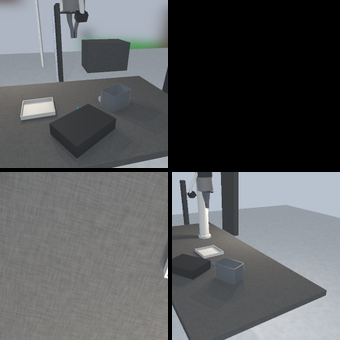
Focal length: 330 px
1. Say whether point 69,206 sits closer to the lens than point 18,279 does.
(A) Yes (B) No
A
2. Camera distance of point 30,332?
(A) 0.801 m (B) 0.481 m
B
3. Quick check: how far is point 130,176 from point 1,329?
(A) 0.140 m (B) 1.196 m (C) 0.586 m (D) 0.287 m
D
4. Let me know the depth of point 130,176.
(A) 1.585 m (B) 0.355 m (C) 0.751 m (D) 0.168 m
B
5. What distance is there between point 80,280 and point 69,206?
(A) 0.099 m (B) 0.018 m (C) 0.032 m (D) 0.056 m
A
6. how far away is point 80,280 from the camera in this shot
(A) 0.279 m (B) 0.427 m
B
